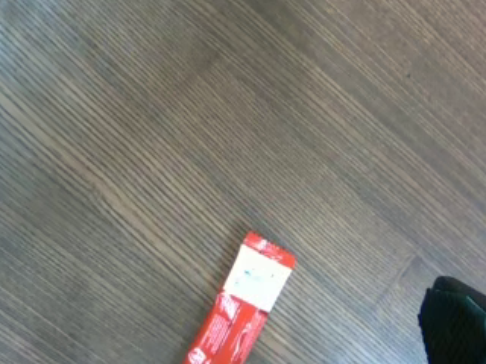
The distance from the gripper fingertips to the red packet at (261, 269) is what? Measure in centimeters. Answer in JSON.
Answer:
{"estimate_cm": 17.3}
